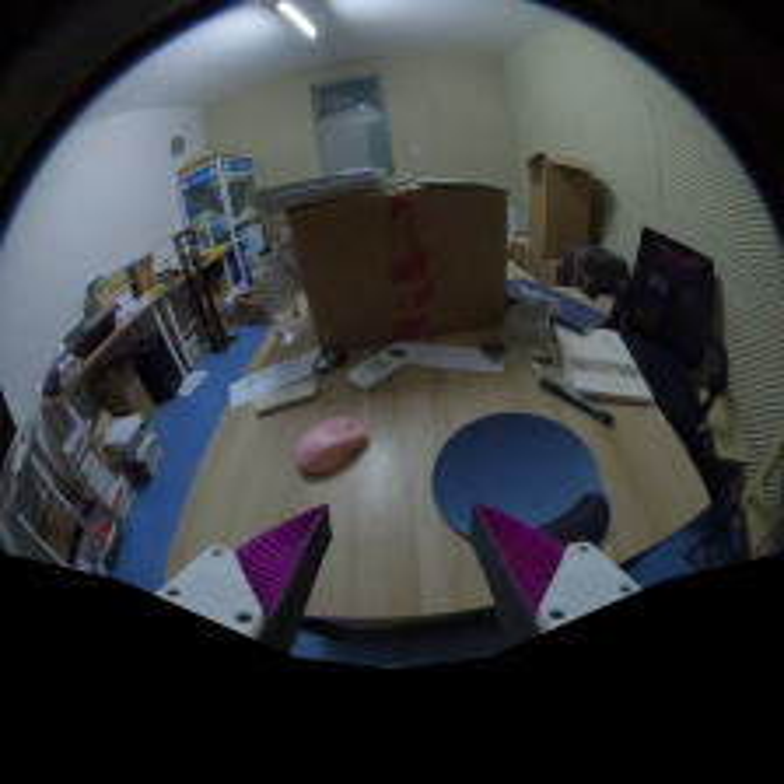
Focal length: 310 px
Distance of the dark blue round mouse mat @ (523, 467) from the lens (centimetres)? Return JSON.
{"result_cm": 36.2}

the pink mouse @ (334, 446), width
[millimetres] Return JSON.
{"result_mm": 67}

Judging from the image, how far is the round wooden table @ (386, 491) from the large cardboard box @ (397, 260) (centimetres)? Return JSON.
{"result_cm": 40.0}

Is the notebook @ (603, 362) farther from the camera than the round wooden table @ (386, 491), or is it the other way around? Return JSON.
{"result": "notebook"}

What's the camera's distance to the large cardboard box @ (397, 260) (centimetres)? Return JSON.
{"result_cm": 53.0}

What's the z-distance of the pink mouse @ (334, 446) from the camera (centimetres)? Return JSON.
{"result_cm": 39.8}

